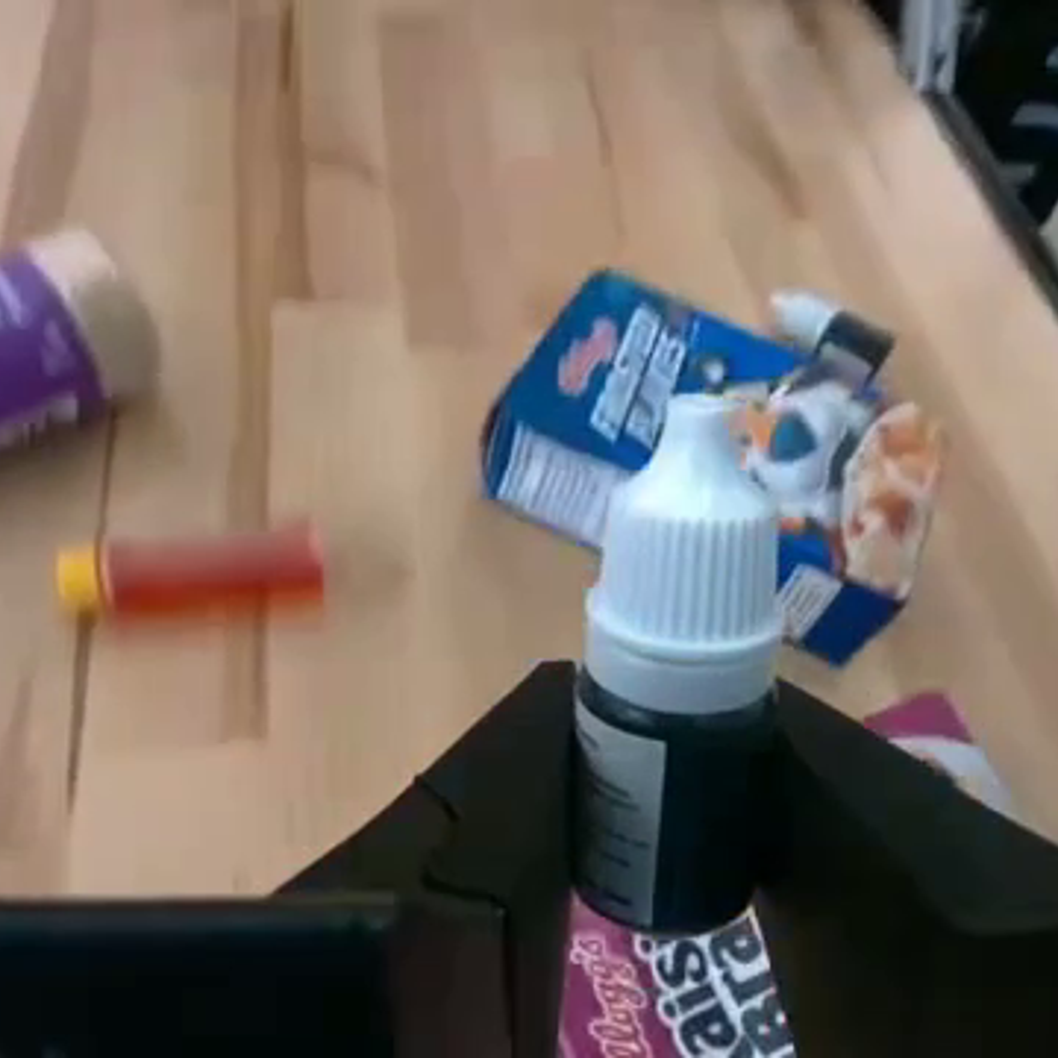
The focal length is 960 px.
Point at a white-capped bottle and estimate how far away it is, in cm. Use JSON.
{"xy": [680, 603], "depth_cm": 7.9}
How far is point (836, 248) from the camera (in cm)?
40.0
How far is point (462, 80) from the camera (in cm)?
41.7
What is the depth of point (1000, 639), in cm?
29.9
